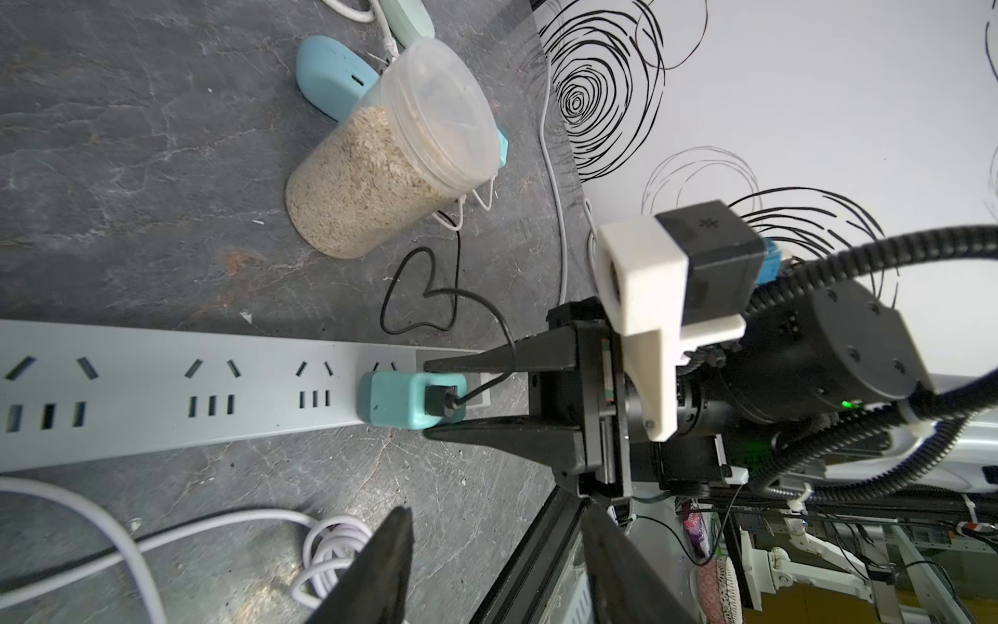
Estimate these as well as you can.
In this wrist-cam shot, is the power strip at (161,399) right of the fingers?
no
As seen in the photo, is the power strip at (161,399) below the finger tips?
No.
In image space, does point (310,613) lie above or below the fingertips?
In the 2D image, point (310,613) is below the fingertips.
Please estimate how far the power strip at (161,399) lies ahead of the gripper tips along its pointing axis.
I'd say 4 centimetres.
